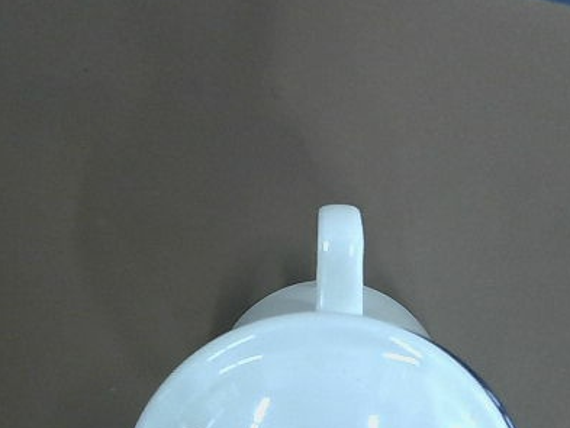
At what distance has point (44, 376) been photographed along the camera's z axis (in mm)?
292

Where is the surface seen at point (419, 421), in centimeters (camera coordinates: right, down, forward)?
(3.5, 5.3, 17.5)

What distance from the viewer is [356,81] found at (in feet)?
0.909

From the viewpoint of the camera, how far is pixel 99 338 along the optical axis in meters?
0.290

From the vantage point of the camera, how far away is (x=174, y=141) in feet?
0.923

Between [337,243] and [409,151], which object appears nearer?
[337,243]

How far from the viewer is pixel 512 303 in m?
0.284

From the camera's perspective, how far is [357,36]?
0.275 metres

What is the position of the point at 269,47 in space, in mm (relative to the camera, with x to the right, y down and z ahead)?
(-7, -69, 277)

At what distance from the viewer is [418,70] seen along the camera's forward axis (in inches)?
10.86

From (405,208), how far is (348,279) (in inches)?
3.22

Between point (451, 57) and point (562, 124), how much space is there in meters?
0.053

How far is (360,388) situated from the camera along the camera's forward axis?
0.174 m

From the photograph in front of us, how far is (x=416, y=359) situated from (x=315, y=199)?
0.380 feet

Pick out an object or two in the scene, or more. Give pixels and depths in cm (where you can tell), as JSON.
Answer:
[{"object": "mug handle", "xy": [340, 263]}, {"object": "lid", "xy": [318, 424], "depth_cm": 17.4}]

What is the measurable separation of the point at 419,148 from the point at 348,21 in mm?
60

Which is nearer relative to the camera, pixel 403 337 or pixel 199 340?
pixel 403 337

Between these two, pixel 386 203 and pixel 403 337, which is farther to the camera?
pixel 386 203
